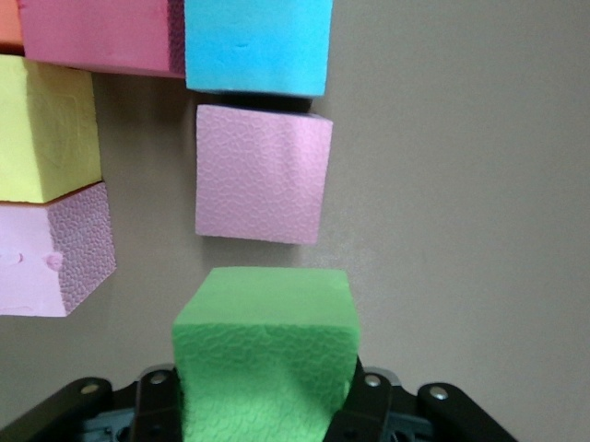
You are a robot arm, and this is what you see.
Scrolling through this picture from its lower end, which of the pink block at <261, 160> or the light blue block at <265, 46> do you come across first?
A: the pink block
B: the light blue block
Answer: A
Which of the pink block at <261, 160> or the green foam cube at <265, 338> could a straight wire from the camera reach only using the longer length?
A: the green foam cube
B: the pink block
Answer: B
